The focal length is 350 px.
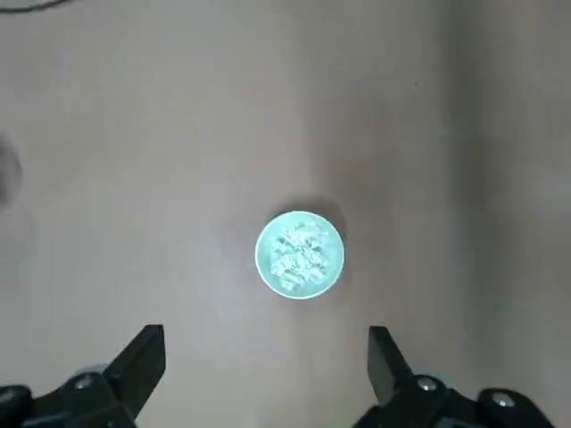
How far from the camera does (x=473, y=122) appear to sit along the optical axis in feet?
1.827

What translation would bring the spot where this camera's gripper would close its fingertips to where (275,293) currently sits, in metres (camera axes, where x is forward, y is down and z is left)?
(0.429, 0.076, 0.012)

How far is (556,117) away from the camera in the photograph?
554 millimetres

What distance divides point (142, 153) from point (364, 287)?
0.431 metres

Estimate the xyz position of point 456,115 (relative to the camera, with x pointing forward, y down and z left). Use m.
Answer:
(0.556, -0.168, -0.274)

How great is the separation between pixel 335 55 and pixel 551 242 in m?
0.471

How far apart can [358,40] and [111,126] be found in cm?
42.2

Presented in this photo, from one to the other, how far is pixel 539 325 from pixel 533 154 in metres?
0.288

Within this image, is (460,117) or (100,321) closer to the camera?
(460,117)

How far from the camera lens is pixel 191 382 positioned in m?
0.600

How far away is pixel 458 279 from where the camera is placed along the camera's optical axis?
1.897 ft

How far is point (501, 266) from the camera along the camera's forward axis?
0.575 metres

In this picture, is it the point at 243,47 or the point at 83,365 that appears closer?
the point at 243,47

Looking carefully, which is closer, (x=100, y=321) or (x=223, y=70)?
(x=223, y=70)

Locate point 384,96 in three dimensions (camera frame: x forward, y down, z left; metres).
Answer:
(0.556, -0.197, -0.156)

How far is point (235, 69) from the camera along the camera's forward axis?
1.820 feet

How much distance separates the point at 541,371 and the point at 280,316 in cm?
45.4

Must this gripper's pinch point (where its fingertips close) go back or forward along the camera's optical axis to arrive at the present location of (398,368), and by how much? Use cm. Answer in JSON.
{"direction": "back", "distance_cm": 4.9}

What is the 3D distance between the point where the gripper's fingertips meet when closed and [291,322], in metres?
0.450

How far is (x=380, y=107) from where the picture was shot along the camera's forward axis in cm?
55.7

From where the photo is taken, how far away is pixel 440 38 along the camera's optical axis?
54.6 cm

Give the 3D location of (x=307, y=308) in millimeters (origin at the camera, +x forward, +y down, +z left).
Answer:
(586, 151, -34)

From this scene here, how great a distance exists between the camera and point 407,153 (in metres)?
0.563

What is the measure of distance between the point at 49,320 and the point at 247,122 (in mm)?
483

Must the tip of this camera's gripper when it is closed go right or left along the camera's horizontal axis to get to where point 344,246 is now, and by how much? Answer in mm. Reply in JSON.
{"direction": "right", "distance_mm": 104}
